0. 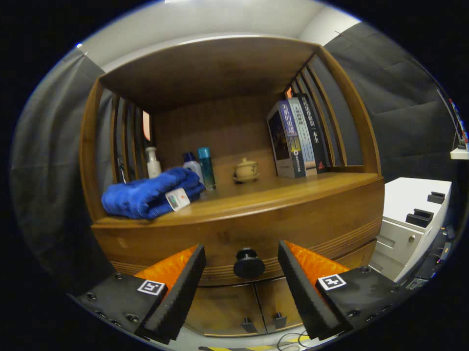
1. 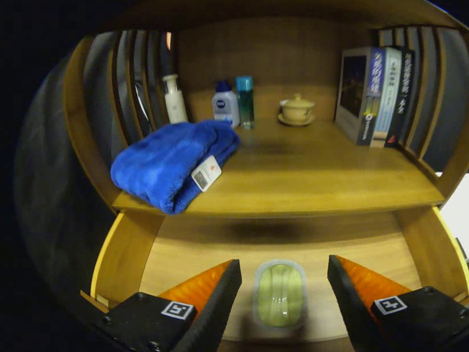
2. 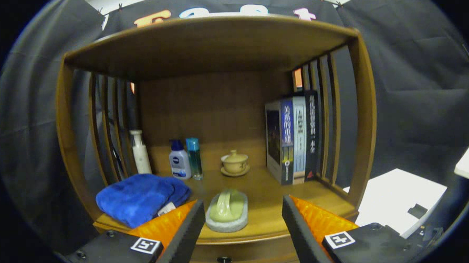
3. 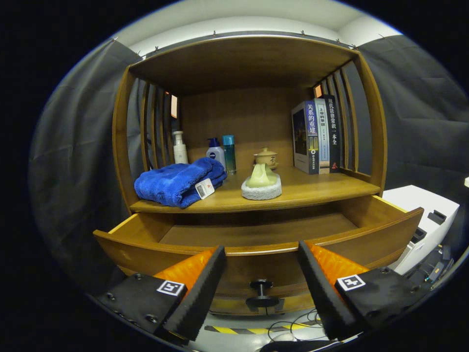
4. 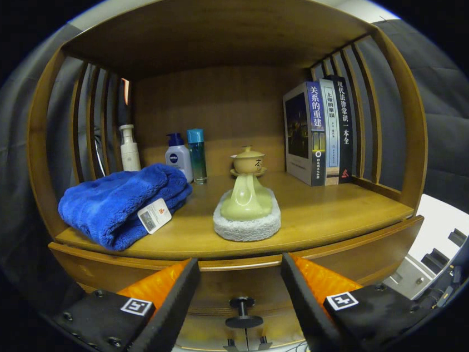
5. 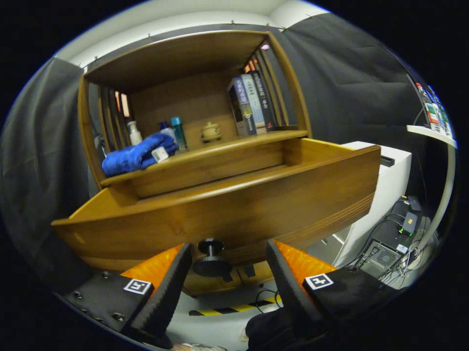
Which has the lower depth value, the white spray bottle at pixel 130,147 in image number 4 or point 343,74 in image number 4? Point 343,74 in image number 4, it seems.
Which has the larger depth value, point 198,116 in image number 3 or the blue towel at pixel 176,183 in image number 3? My answer is point 198,116 in image number 3.
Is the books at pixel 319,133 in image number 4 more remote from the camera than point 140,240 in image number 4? yes
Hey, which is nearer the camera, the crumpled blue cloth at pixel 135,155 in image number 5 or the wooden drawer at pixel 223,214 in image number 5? That would be the wooden drawer.
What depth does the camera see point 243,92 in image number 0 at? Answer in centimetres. Depth: 54.8 centimetres.
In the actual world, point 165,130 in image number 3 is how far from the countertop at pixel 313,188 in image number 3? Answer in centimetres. They're about 50.3 centimetres apart.
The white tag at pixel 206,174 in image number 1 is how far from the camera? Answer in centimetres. 27.4 centimetres.
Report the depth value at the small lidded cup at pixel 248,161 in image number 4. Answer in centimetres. The small lidded cup at pixel 248,161 in image number 4 sits about 43.4 centimetres away.
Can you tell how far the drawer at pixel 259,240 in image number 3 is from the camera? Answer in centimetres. The drawer at pixel 259,240 in image number 3 sits about 34.2 centimetres away.
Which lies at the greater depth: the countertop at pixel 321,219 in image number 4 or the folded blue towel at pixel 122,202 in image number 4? The countertop is the farther one.
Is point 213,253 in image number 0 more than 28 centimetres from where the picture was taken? no
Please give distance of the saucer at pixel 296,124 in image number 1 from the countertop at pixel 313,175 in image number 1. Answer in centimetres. roughly 22.0 centimetres
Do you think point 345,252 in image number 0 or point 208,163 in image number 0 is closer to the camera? Point 345,252 in image number 0 is nearer the lens.
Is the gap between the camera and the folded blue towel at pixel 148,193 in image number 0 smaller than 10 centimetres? no
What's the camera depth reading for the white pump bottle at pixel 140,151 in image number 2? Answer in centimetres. Approximately 49.4 centimetres.
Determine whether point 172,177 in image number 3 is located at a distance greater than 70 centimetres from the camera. no
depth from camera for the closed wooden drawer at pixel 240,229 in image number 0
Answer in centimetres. I'd estimate 20.8 centimetres.
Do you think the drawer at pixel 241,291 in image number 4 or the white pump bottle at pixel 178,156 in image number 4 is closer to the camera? The drawer is closest.
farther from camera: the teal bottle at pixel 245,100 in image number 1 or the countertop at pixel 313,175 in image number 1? Farther: the teal bottle
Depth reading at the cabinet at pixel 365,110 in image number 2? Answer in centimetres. 24.1 centimetres from the camera.
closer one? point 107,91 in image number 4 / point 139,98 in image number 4 Point 107,91 in image number 4 is the nearer one.
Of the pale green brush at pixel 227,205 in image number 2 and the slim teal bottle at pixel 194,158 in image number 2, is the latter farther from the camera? yes
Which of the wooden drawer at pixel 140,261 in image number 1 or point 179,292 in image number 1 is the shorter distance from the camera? Should be point 179,292 in image number 1.
